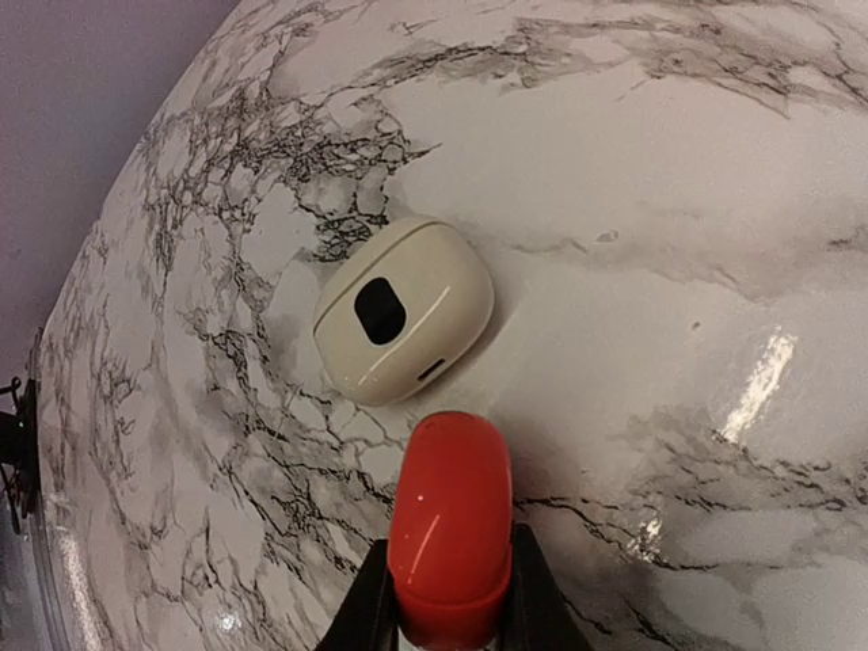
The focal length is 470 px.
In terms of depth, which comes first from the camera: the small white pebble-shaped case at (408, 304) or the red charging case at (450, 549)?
The red charging case is closest.
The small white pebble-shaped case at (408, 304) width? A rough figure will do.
Approximately 52 millimetres.
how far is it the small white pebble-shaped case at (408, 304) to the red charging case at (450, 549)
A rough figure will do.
Approximately 63 millimetres.
